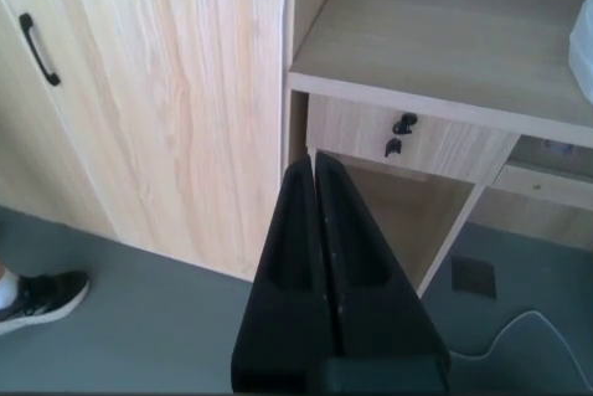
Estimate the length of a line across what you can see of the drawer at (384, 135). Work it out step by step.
Real span ≈ 28.2 cm
Edge pixels: (308, 120), (505, 159)
Span in pixels = √((505 - 308)² + (159 - 120)²) = 201 px
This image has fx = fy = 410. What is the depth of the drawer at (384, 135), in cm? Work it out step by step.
Depth = focal length · real span / span in pixels = 410 · 28.2 / 201 = 57.5 cm
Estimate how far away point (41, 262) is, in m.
1.068
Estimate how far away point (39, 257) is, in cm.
107.8
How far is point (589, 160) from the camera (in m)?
0.575
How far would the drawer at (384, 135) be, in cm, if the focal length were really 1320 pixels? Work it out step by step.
Depth = focal length · real span / span in pixels = 1320 · 28.2 / 201 = 185.2 cm
